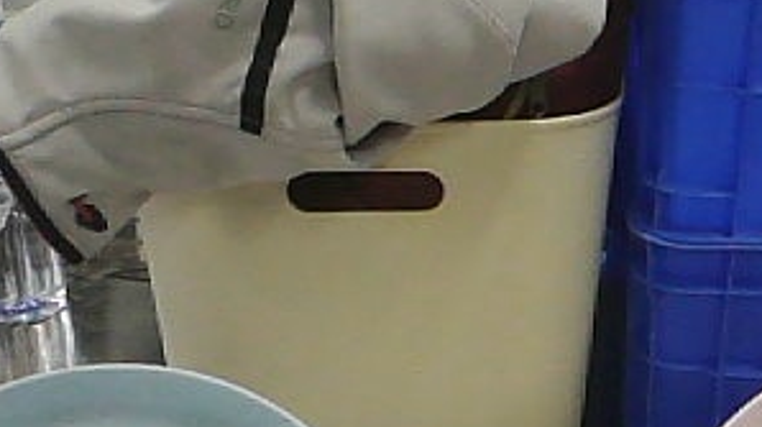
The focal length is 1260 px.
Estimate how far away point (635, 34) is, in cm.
63.7
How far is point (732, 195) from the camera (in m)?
0.627
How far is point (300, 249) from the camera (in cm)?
62.8
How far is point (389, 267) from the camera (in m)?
0.635
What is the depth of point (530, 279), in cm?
63.9
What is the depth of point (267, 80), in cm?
49.4
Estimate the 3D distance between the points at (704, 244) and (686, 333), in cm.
5.6
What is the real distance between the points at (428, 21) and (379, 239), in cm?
15.5
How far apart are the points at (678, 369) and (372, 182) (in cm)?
19.4
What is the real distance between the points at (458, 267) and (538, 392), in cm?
8.6
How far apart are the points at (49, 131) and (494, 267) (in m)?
0.227
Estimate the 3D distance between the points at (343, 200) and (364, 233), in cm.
2.0
